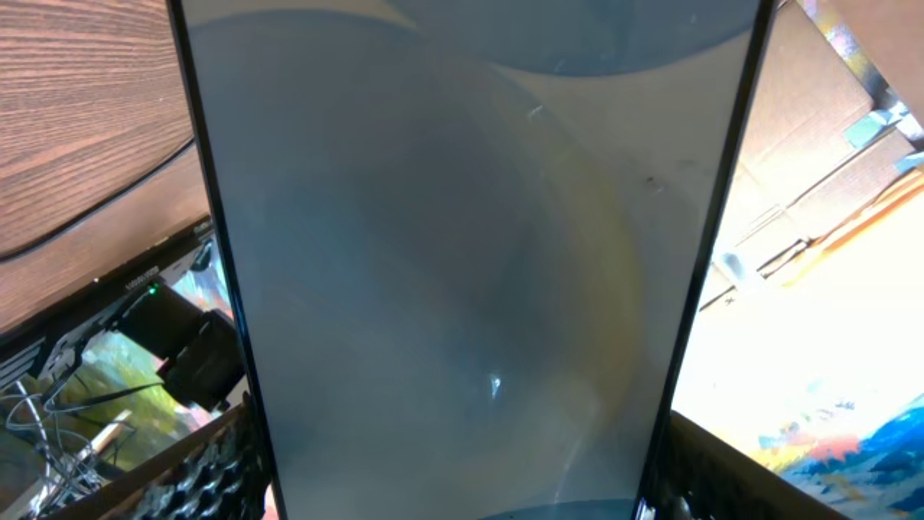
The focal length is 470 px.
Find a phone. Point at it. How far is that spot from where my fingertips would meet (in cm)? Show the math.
Where the fingertips would meet: pixel (458, 427), depth ≈ 9.5 cm
Phone: pixel (467, 150), depth ≈ 6.6 cm
Ahead = object depth − fingertip depth = 6.6 − 9.5 = -2.9 cm
Right of the fingertips ≈ 0.1 cm
Down from the fingertips ≈ -4.9 cm
Total distance = √(ahead² + right² + down²) = √((-2.9)² + 0.1² + (-4.9)²) = 5.7 cm
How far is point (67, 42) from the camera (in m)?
0.215
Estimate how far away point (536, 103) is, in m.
0.063
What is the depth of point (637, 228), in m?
0.070
